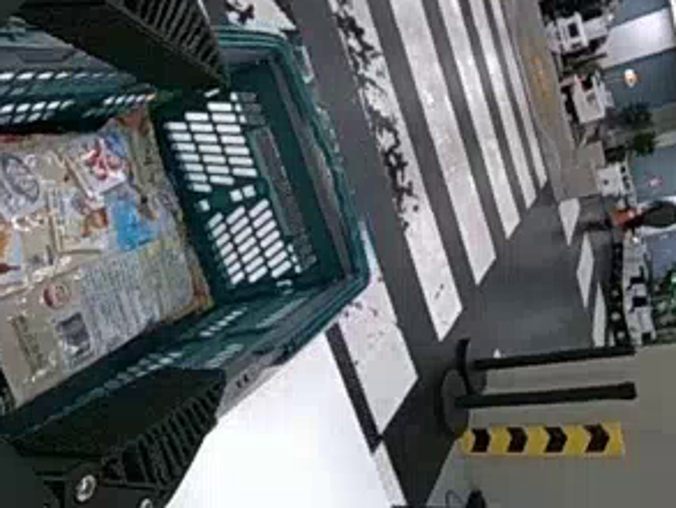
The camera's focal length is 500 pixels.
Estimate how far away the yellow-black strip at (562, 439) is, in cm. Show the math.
True size ≈ 77.1 cm
Edge pixels: (460, 439), (621, 439)
Size in the image = 621 − 460 = 161 px
Distance from the camera = focal length × true size ÷ size in the image = 500 × 77.1 ÷ 161 = 239.4 cm
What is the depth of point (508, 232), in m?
4.142
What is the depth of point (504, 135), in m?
4.624
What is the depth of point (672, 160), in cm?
1239.5
